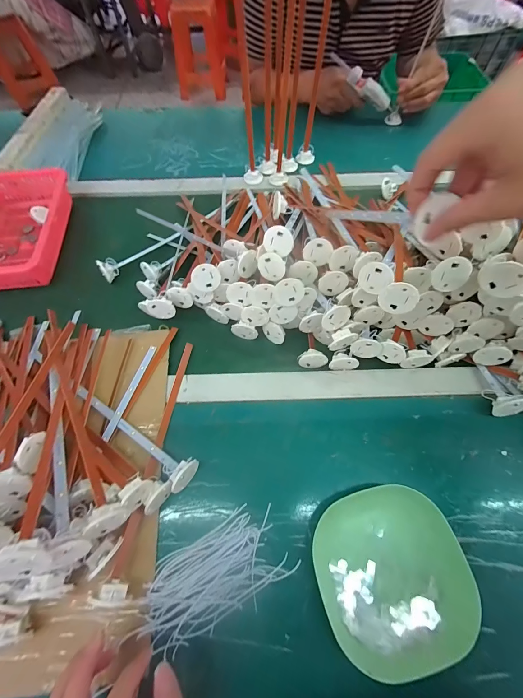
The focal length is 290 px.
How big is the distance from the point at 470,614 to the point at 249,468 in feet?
0.799

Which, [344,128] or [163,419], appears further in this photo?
[344,128]

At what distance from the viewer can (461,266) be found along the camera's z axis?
12.05 inches

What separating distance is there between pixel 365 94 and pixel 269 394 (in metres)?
0.749

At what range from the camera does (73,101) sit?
2.353ft

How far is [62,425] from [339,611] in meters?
0.343

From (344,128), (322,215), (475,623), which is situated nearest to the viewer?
(475,623)

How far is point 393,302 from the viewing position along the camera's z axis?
307mm

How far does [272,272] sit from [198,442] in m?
0.239

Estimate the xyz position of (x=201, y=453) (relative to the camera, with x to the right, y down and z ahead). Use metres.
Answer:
(-0.074, 0.128, 0.355)

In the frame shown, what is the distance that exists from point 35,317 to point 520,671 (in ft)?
2.343

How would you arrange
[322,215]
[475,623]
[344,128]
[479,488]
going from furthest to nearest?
[344,128]
[322,215]
[479,488]
[475,623]

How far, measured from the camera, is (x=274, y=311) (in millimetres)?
385

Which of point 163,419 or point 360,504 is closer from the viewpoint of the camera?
point 360,504

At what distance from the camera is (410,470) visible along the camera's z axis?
343mm

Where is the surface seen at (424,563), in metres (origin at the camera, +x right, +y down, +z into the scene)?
(0.167, 0.219, 0.294)

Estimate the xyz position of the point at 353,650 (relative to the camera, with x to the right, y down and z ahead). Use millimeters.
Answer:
(83, 271, 260)

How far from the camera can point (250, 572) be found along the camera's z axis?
29.9 cm

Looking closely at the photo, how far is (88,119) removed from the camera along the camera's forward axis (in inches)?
27.75

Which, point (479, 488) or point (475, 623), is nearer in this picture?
point (475, 623)

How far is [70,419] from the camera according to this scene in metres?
0.329

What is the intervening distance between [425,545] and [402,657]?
0.095 m

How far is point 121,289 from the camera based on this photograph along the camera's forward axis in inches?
19.20
